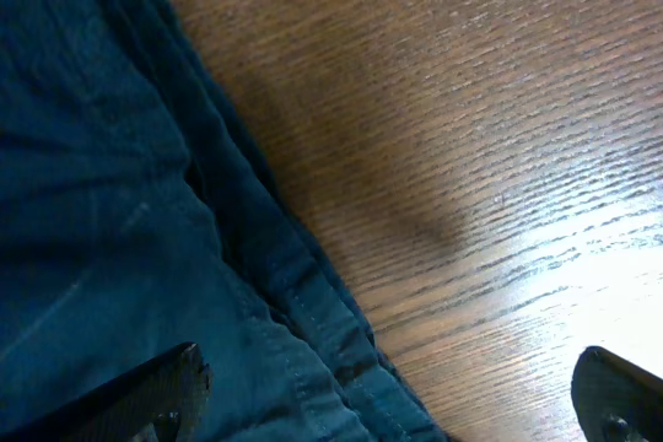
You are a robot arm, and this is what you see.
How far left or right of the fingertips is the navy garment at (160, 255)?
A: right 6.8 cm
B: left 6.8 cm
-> B
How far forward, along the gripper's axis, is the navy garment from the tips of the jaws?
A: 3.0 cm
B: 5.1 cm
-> A
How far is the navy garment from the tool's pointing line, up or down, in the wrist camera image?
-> Up 1.3 cm
